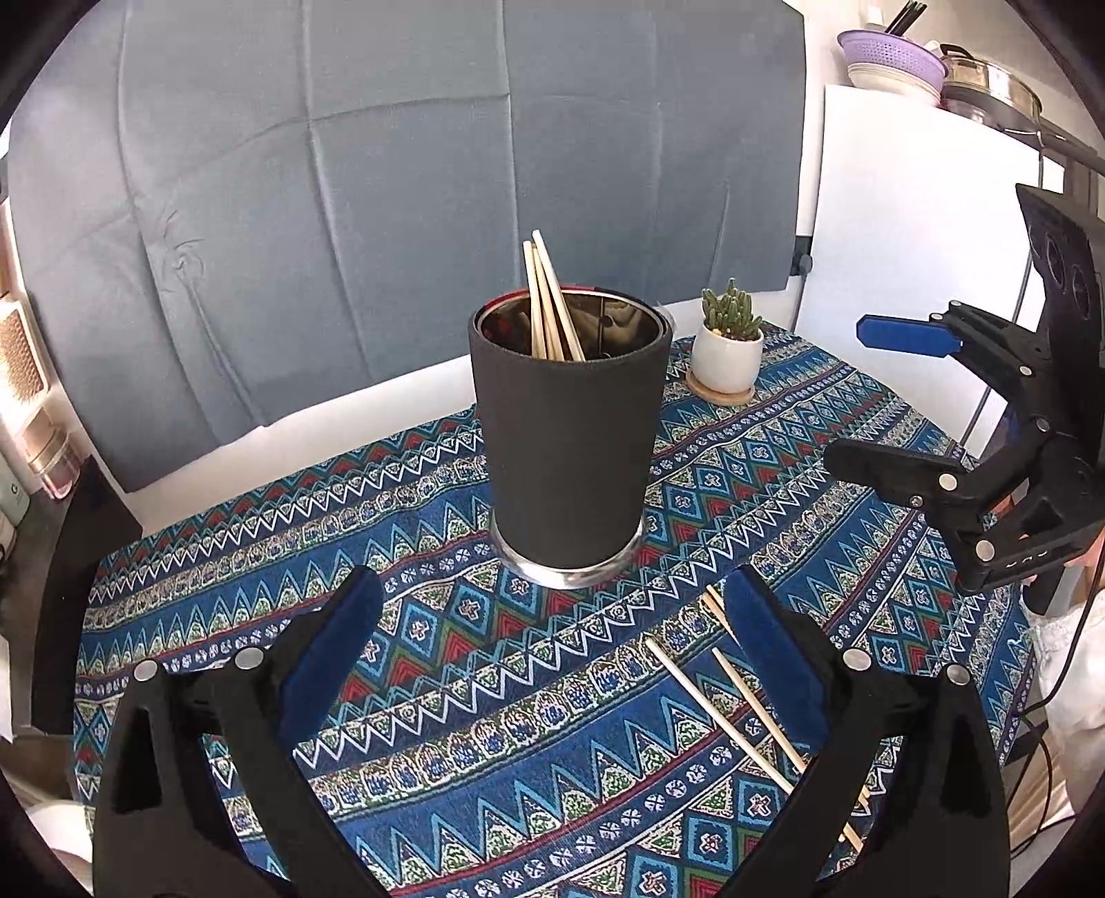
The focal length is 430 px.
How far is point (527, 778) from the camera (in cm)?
17.9
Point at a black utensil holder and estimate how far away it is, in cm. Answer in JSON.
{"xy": [572, 443], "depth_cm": 20.6}
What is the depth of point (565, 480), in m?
0.222
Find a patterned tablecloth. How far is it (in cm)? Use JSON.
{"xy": [429, 664], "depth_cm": 23.1}
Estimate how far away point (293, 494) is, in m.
0.335
